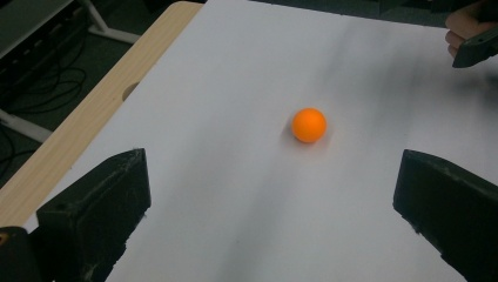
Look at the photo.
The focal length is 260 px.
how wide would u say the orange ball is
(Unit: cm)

3.9 centimetres

